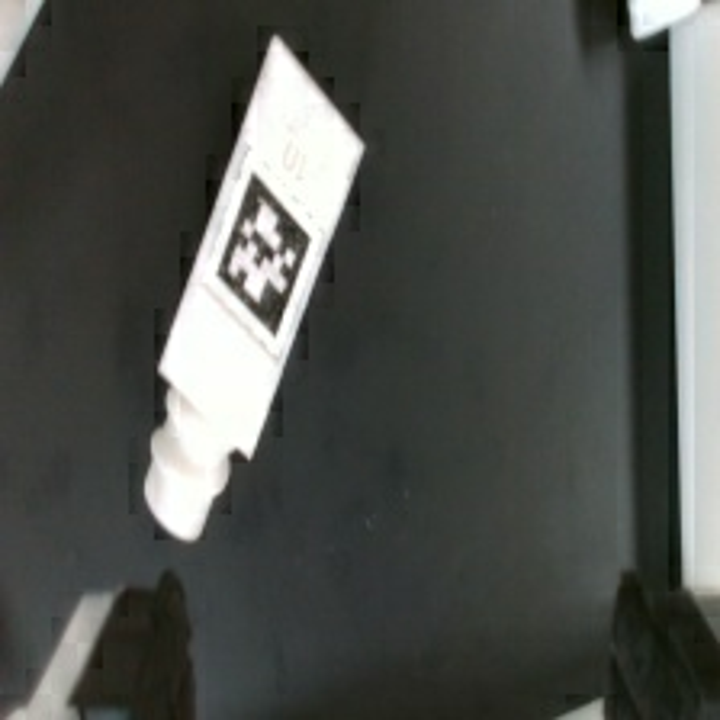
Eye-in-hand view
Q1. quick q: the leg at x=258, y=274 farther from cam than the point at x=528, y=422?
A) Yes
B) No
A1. B

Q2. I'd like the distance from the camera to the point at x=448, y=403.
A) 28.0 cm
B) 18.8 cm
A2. B

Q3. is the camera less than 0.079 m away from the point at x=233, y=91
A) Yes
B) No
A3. B

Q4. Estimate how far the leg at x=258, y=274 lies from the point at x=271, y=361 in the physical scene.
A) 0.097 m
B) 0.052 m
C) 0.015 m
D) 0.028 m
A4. C

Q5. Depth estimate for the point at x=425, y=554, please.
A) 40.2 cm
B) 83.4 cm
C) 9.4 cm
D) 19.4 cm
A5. D

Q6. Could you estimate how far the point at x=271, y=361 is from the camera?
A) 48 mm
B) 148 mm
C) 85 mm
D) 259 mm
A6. B

